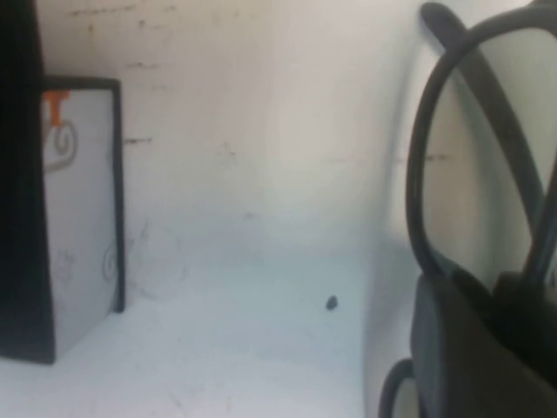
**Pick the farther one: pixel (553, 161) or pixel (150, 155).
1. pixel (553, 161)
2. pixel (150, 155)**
2

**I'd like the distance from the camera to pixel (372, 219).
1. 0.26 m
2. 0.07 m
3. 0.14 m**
3

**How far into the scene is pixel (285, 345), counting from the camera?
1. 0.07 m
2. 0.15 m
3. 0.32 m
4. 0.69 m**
2

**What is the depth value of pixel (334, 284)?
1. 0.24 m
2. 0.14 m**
2

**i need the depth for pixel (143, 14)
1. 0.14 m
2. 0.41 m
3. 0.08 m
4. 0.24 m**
1

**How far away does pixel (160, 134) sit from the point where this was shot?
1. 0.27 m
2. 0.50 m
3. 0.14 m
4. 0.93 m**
3

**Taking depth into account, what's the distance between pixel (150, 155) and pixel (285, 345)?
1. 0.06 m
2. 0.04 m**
1

